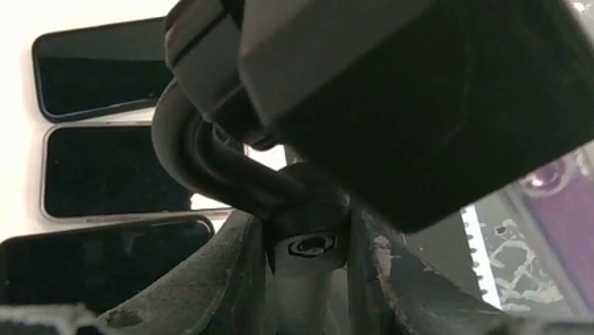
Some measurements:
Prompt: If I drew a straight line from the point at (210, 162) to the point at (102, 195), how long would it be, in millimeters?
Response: 332 mm.

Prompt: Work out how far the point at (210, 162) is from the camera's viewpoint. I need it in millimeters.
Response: 112 mm.

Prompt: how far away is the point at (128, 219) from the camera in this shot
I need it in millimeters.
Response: 420 mm.

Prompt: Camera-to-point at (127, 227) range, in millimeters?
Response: 415 mm.

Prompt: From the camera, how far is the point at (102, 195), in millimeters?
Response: 419 mm.

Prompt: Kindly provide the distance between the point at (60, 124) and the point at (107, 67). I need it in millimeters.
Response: 57 mm.

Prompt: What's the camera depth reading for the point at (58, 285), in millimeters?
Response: 397 mm.

